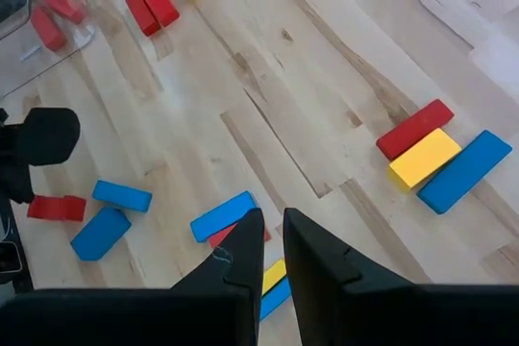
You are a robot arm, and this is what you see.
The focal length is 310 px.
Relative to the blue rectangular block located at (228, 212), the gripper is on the right.
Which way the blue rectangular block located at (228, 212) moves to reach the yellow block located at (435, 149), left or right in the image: right.
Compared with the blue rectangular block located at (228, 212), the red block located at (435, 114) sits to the right in the photo.
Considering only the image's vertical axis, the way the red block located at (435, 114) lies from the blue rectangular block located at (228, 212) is up.
